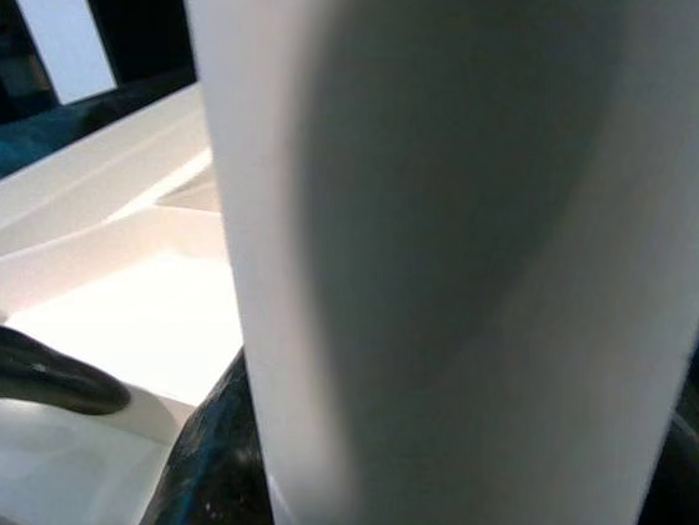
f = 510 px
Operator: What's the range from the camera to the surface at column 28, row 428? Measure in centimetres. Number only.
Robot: 18.8
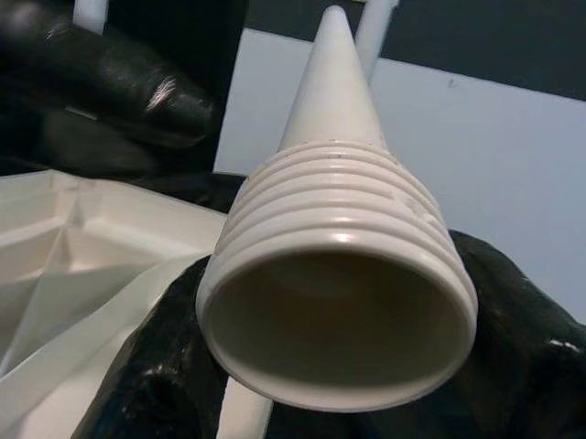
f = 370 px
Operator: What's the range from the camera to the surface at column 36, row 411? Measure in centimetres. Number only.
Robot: 16.8
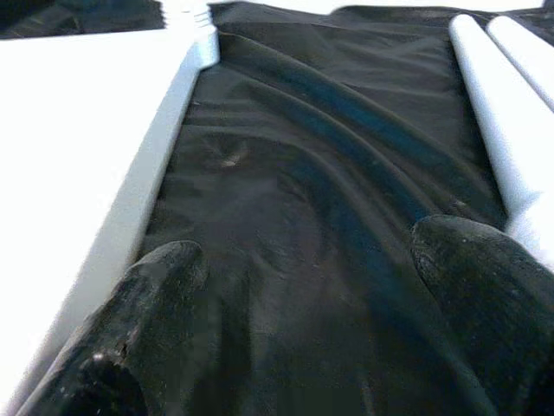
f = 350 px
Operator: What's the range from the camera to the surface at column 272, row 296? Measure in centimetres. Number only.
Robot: 13.7
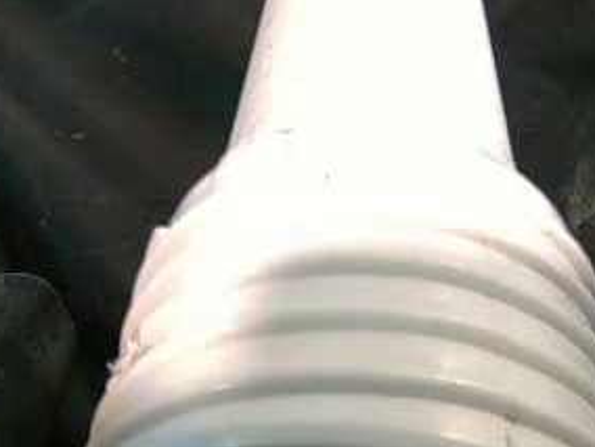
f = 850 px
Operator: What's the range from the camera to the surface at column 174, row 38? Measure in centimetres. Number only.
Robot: 16.7
